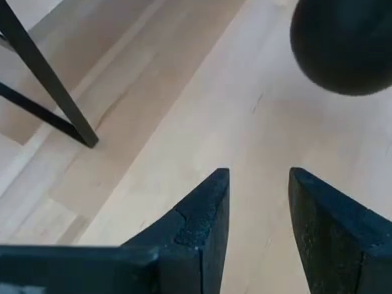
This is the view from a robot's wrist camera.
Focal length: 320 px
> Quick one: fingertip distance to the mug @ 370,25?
Approx. 143 mm
